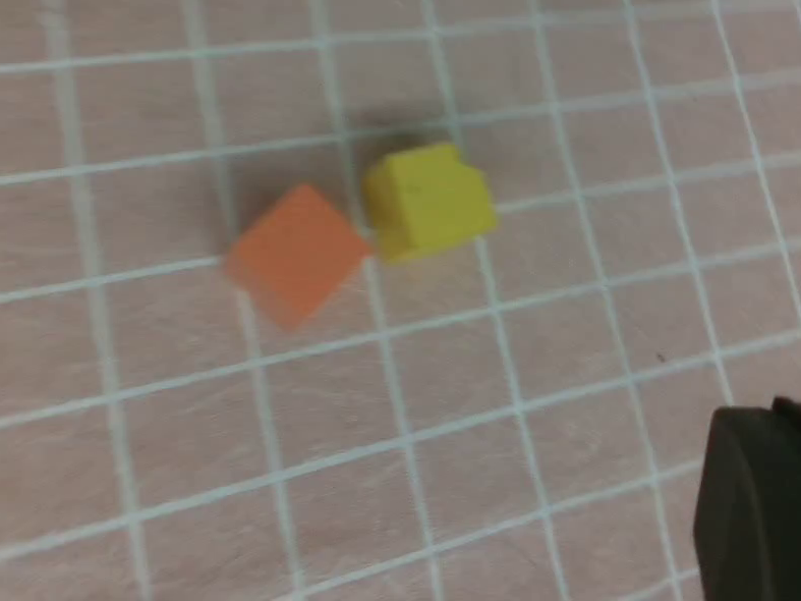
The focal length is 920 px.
A guess about which side of the orange block @ <294, 249> the yellow block @ <426, 199> is on turned out correct. Which side was guessed, right or left?

right

Explaining to a person looking back at the camera: is the orange block @ <294, 249> on their right or left relative to the yellow block @ <426, 199>?

right

